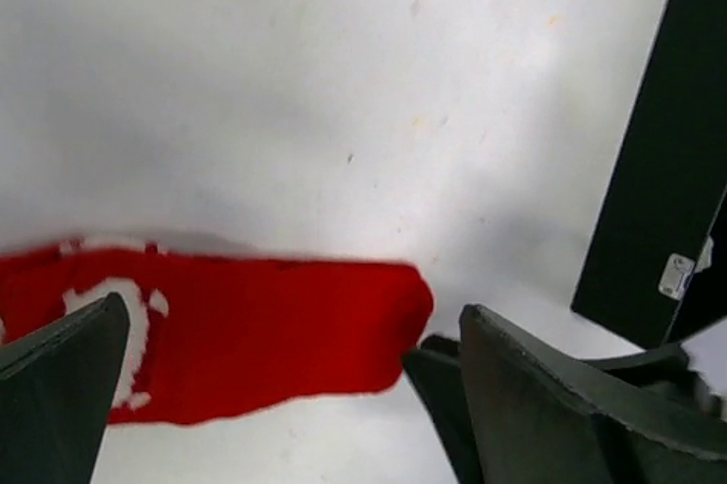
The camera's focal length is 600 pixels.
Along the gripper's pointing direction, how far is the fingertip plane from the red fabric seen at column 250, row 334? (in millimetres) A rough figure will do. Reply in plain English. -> 71 mm more.
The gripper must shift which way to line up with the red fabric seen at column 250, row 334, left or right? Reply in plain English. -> The red fabric seen at column 250, row 334? left.
